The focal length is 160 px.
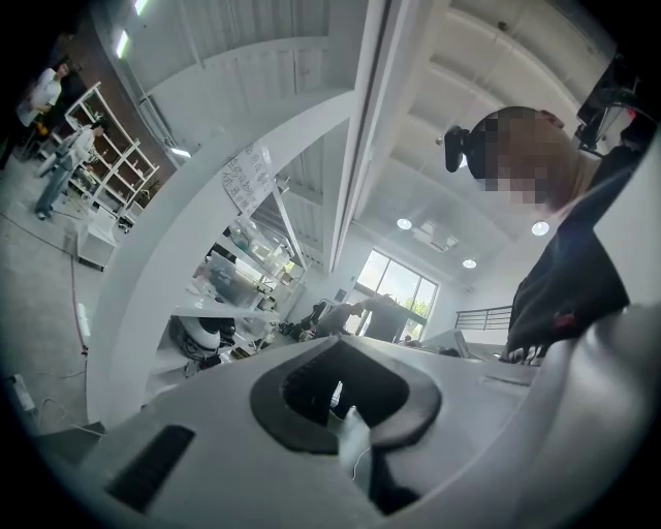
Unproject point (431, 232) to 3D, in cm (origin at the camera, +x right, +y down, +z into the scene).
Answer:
(352.9, -106.8, 507.5)

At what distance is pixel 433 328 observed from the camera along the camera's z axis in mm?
5262

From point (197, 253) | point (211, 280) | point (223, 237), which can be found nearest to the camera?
point (197, 253)

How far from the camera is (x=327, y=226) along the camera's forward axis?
2.811 meters

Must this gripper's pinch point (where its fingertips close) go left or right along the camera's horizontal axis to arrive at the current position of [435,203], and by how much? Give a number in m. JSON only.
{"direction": "right", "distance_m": 3.177}

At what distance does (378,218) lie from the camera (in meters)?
6.089

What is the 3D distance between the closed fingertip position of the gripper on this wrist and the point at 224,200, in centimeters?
64.7

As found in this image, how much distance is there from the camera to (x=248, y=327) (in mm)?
1876

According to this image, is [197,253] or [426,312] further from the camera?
[426,312]

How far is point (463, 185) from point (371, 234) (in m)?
3.722

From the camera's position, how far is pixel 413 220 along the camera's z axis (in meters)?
5.217

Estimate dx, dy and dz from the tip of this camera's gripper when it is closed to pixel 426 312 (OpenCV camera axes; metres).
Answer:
(3.791, 2.016, 5.615)

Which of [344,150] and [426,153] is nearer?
[344,150]

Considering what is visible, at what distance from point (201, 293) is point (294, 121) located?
125.2 centimetres

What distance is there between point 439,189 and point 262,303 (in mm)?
5153

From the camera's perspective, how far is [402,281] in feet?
19.902

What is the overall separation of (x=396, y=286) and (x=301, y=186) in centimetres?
515.6

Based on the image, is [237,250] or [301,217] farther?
[301,217]

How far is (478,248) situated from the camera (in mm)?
4366

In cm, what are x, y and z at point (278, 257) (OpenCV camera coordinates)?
(-50.7, -4.3, 138.3)

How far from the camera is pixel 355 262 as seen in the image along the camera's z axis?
6.063 metres

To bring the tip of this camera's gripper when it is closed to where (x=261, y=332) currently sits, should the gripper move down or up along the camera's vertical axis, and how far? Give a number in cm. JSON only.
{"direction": "down", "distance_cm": 89.8}

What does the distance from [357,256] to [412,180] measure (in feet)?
11.006

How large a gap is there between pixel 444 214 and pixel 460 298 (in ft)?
13.335

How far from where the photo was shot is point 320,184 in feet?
7.529

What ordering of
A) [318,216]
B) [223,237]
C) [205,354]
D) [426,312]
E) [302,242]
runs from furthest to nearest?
[426,312] → [302,242] → [318,216] → [205,354] → [223,237]

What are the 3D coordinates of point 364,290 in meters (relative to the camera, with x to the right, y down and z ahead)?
(1.148, 1.077, 5.778)
